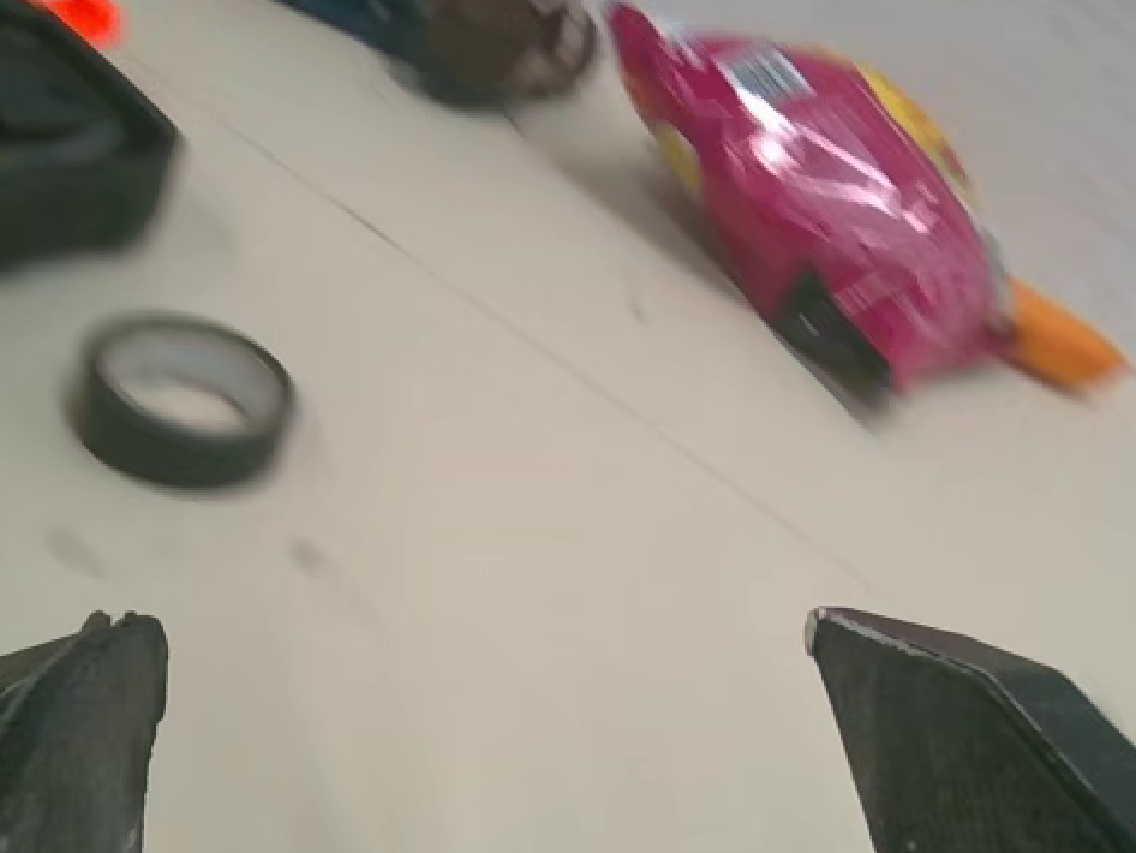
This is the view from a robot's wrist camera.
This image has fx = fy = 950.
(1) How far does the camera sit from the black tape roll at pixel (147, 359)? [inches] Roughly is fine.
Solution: 9 in, roughly.
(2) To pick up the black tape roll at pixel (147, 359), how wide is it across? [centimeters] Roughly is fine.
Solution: Looks like 5 cm.
